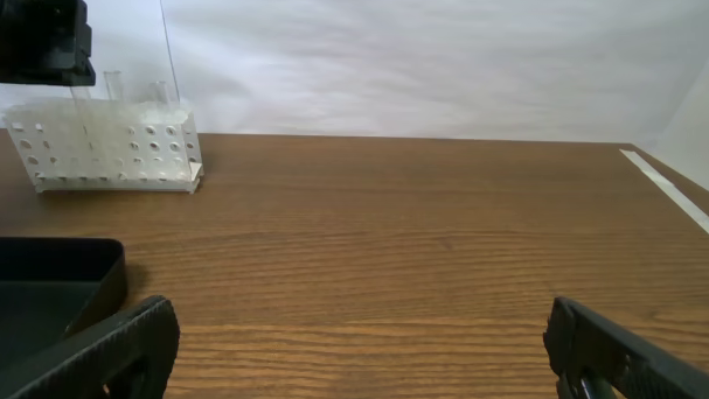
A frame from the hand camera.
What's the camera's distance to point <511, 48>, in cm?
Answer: Its depth is about 56.7 centimetres.
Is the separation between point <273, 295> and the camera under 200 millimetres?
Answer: No
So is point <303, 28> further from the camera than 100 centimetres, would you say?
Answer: No
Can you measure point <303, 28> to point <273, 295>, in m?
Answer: Roughly 0.384 metres in a straight line.
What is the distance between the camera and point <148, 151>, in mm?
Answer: Point <148, 151> sits about 429 millimetres away.
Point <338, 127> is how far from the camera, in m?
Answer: Its depth is about 0.621 metres.
